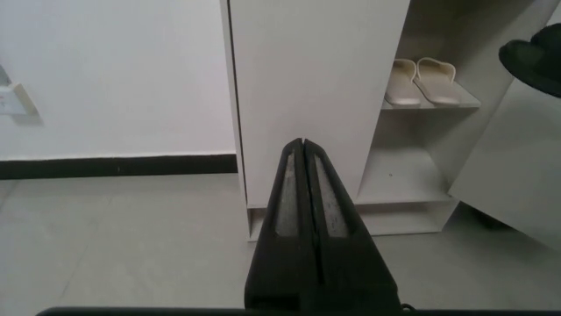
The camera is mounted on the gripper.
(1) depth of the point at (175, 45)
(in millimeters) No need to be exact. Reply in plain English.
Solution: The point at (175, 45) lies at roughly 627 mm from the camera.
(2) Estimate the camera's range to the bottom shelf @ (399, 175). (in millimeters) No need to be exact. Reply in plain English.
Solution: Relative to the camera, the bottom shelf @ (399, 175) sits at a depth of 677 mm.
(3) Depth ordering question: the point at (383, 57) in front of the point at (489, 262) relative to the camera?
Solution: yes
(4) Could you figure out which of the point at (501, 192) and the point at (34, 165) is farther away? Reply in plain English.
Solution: Of the point at (501, 192) and the point at (34, 165), the more remote from the camera is the point at (34, 165).
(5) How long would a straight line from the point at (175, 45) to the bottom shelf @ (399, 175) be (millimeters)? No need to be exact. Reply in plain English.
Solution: Going straight from the point at (175, 45) to the bottom shelf @ (399, 175) covers 588 mm.
